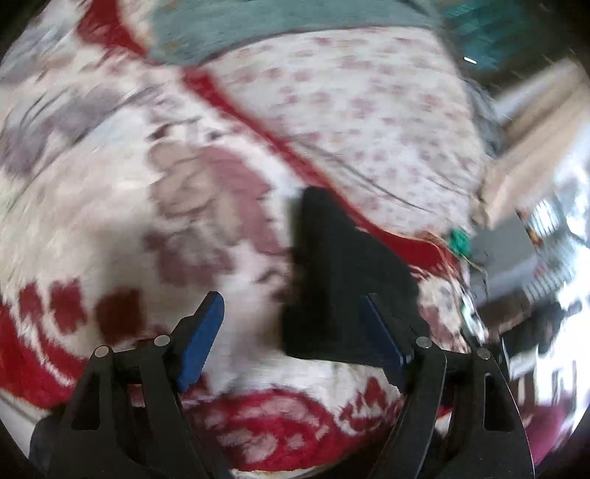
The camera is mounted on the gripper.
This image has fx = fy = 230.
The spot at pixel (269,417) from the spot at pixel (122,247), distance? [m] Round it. 0.15
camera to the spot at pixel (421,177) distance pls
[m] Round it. 0.58
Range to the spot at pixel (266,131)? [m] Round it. 0.37
